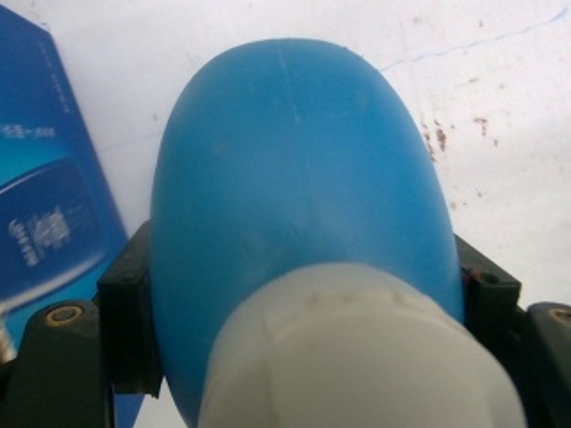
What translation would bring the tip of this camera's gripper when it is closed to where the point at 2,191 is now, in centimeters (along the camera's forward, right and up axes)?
(4.2, -12.2, 1.6)

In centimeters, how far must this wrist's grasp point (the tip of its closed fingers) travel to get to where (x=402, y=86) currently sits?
22.6

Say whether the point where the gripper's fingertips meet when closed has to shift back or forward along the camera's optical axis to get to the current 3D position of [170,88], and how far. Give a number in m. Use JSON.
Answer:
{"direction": "forward", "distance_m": 0.161}

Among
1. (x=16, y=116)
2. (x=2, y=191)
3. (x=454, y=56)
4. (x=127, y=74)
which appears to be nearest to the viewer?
(x=2, y=191)

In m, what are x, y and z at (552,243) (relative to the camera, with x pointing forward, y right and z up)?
(0.330, 0.213, -0.024)

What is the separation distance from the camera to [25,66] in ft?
0.683

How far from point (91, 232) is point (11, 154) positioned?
0.073 meters

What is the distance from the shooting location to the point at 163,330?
0.082m

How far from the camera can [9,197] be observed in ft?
0.521

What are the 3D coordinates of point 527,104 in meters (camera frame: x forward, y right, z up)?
(0.308, 0.182, 0.083)

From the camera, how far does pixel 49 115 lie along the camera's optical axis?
21.9cm

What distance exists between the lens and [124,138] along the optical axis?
0.278m

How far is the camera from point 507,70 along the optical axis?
302mm

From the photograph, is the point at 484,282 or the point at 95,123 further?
the point at 95,123

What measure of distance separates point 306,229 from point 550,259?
33.2cm

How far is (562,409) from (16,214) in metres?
0.192

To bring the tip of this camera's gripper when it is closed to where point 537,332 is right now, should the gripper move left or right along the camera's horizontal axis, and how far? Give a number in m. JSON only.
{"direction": "right", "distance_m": 0.048}

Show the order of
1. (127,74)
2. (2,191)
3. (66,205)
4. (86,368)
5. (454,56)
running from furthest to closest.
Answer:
(454,56) → (127,74) → (66,205) → (2,191) → (86,368)

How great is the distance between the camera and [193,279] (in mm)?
79

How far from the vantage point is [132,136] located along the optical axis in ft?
0.913

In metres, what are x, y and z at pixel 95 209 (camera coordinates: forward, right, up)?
(0.246, -0.127, 0.003)

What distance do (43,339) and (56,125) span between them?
0.200 metres

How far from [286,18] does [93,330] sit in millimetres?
261

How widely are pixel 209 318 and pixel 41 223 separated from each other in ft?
0.479

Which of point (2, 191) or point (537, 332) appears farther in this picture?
point (2, 191)

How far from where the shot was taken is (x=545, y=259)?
13.06 inches

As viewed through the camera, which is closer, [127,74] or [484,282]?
[484,282]
